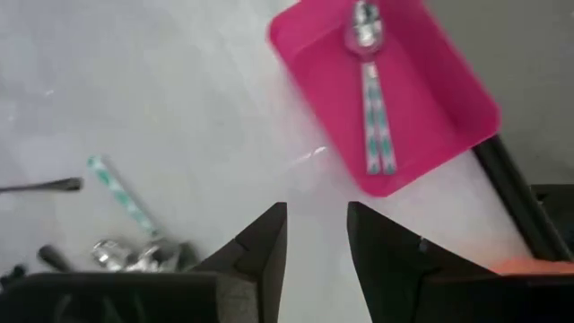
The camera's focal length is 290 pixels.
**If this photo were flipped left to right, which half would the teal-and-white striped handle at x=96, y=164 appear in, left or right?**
right

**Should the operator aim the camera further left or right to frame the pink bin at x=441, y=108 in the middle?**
right

